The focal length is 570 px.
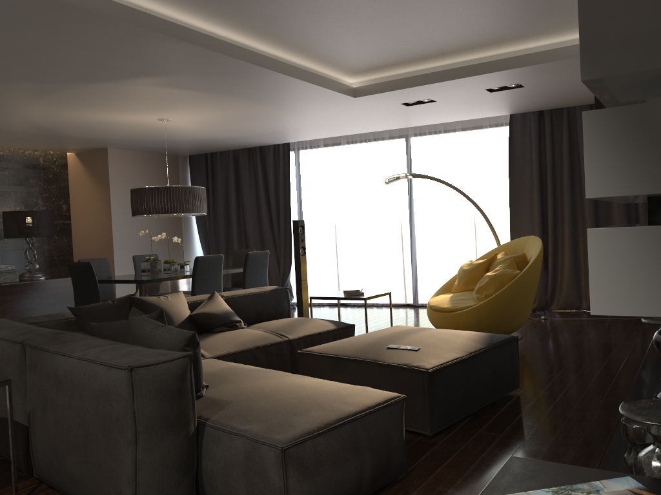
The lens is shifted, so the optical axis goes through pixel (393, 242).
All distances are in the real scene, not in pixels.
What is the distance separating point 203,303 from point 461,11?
2.89 m

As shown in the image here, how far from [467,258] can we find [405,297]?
1.11 metres

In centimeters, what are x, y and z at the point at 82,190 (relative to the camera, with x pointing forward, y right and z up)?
(843, -461, 76)

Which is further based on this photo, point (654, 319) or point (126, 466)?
point (654, 319)

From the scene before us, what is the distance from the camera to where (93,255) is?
8372mm

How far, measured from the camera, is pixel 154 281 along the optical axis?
5628 millimetres

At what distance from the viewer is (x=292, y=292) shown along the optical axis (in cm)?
897

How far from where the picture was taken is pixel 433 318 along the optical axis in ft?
18.3

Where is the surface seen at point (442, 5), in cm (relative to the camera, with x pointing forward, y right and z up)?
(398, 35, 166)

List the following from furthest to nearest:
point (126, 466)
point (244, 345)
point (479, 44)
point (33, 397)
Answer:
point (479, 44) → point (244, 345) → point (33, 397) → point (126, 466)

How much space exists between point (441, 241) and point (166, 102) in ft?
13.3

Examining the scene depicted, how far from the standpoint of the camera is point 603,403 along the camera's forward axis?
350 cm

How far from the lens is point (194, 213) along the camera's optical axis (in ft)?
20.6

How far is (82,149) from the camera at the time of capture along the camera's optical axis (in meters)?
8.15

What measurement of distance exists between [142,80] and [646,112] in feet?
15.9

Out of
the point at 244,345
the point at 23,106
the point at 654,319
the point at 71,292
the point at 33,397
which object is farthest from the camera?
the point at 71,292

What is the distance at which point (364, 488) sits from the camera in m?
2.32

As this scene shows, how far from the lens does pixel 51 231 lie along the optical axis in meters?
7.76

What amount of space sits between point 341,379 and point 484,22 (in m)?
2.87

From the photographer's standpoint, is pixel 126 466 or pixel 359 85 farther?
pixel 359 85

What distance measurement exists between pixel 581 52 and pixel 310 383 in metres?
2.22

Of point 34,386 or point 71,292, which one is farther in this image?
point 71,292

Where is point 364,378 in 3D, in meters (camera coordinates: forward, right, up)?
(3.27, -0.17, -0.79)
